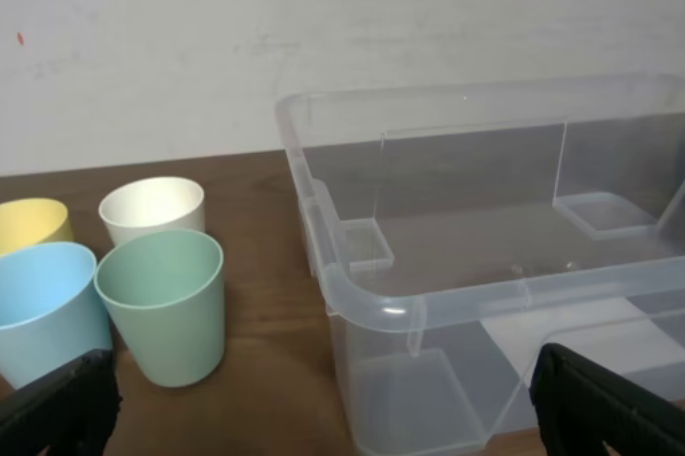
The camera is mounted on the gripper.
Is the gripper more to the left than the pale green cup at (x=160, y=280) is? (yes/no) no
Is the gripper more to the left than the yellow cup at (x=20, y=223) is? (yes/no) no
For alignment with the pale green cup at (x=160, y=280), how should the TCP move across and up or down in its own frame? 111 mm left, 106 mm down
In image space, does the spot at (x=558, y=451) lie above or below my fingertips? below
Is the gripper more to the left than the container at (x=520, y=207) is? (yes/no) yes
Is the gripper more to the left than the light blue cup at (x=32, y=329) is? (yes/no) no
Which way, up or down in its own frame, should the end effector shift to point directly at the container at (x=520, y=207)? down
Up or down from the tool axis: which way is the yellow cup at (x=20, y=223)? down
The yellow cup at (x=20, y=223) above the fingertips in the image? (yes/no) yes
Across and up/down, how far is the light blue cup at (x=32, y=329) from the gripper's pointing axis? 153 mm left, 86 mm down
